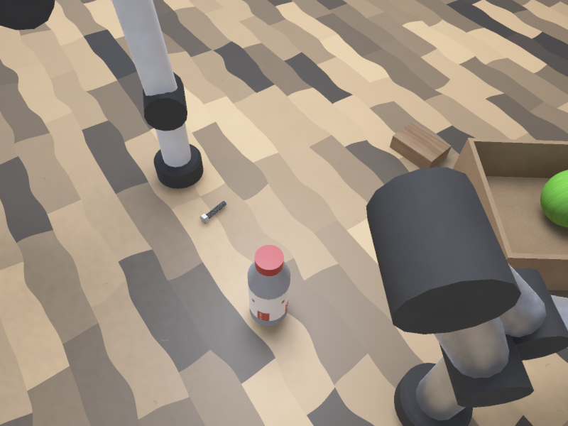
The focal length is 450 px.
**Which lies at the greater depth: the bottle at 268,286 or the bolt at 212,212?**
The bolt is farther.

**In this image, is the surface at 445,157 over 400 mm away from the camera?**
yes

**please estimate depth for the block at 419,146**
About 696 mm from the camera.

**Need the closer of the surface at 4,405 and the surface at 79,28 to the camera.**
The surface at 4,405 is the nearer one.

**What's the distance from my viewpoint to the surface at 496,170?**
About 684 mm from the camera.

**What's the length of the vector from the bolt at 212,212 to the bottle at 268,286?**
About 196 mm apart.

